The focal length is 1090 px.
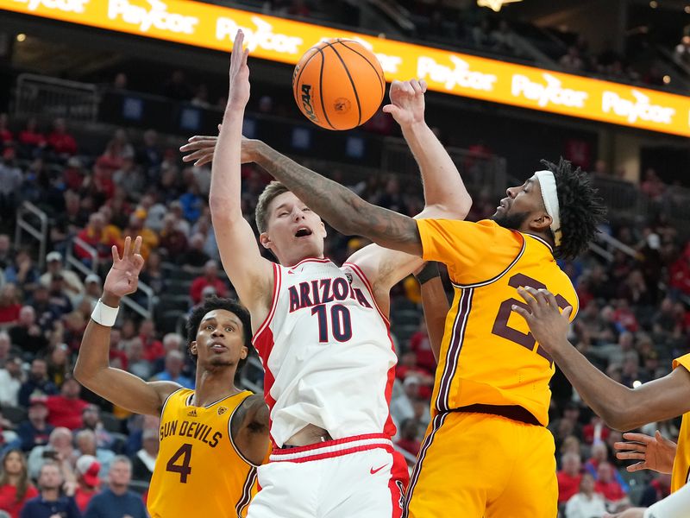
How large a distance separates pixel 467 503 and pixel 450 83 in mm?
13814

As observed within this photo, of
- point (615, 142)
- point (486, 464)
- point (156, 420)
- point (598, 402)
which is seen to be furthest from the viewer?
point (615, 142)

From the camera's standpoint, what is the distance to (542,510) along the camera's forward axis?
4457mm

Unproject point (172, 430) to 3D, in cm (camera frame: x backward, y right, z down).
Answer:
(-571, -91, 90)

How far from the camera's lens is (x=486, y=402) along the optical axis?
4406 mm

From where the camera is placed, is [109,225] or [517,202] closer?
[517,202]

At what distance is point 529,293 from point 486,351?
0.67 meters

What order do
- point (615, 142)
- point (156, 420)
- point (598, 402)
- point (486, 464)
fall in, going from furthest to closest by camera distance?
point (615, 142), point (156, 420), point (486, 464), point (598, 402)

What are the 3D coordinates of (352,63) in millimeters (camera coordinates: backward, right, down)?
(-4973, 34, -893)

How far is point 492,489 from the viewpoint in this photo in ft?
14.3

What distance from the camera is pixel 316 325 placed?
431cm

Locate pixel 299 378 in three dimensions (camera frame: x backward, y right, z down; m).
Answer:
(-4.23, -0.18, 0.46)

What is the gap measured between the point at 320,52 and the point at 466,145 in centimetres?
2091

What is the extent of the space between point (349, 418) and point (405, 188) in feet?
55.5

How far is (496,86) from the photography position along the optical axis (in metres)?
17.9

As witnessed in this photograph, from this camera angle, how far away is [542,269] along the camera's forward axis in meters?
4.56

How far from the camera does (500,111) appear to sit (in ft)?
77.4

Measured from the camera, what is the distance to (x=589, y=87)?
18.9m

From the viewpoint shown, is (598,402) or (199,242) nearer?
(598,402)

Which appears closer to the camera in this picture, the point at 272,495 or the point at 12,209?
the point at 272,495

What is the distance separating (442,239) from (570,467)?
8102 mm

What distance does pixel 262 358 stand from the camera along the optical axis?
4.50 m

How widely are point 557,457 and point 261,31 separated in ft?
25.0
